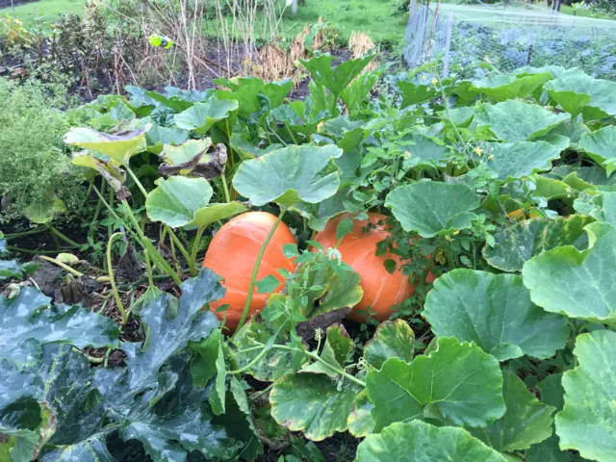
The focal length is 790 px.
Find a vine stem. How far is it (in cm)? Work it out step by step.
Pixel: (257, 270)
Edge pixels: (234, 336), (281, 207)
Apparent span = √((281 - 234)² + (336 - 207)²) = 137 px
True span ≈ 37.4 cm
Distance = focal length · true span / apparent span = 790 · 37.4 / 137 = 215.7 cm
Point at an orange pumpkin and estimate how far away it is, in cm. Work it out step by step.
Pixel: (243, 258)
Edge pixels: (225, 324), (264, 212)
Apparent span = √((264 - 225)² + (324 - 212)²) = 119 px
True span ≈ 35.4 cm
Distance = focal length · true span / apparent span = 790 · 35.4 / 119 = 235.0 cm
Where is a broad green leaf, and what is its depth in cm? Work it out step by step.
Pixel: (493, 316)
Edge pixels: (429, 293), (566, 341)
Apparent span = √((566 - 429)² + (341 - 293)²) = 145 px
True span ≈ 33.2 cm
Distance = focal length · true span / apparent span = 790 · 33.2 / 145 = 180.9 cm
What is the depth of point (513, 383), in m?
1.738
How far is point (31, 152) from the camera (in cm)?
261.4
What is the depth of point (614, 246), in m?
1.804
